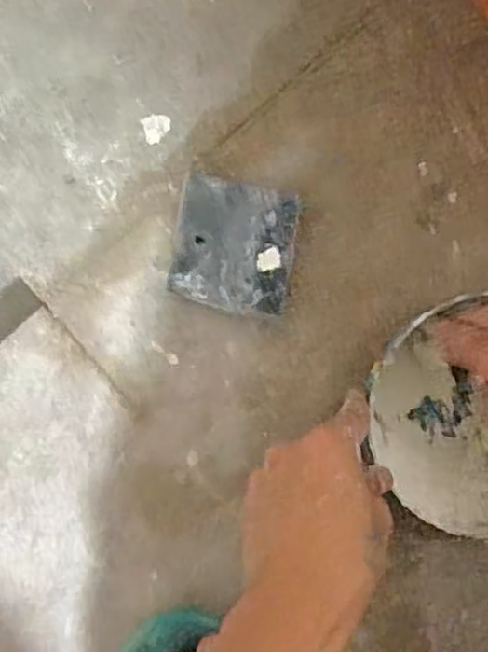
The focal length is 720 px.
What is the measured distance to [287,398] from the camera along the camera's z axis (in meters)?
0.459

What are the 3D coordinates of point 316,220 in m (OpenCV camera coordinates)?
(0.047, -0.068, 0.464)

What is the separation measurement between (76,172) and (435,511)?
316 mm

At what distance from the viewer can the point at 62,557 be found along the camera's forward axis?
0.457 metres

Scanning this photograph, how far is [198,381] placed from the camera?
462 mm

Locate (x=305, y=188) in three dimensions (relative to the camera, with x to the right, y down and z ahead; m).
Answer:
(0.039, -0.088, 0.465)

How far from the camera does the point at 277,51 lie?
1.555 ft

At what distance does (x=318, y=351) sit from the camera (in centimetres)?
46.1

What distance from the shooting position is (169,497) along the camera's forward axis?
45.7 centimetres

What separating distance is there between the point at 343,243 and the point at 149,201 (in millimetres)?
128

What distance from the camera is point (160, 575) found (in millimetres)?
454

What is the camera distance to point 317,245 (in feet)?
1.517

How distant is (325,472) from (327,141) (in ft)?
0.735

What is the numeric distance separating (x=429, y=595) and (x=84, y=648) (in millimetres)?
224

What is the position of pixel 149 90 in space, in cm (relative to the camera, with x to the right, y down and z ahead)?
(-6.1, -15.1, 47.0)

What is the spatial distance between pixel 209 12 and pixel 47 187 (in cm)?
15.4

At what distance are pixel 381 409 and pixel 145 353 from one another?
15.5 cm

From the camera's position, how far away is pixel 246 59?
0.473m
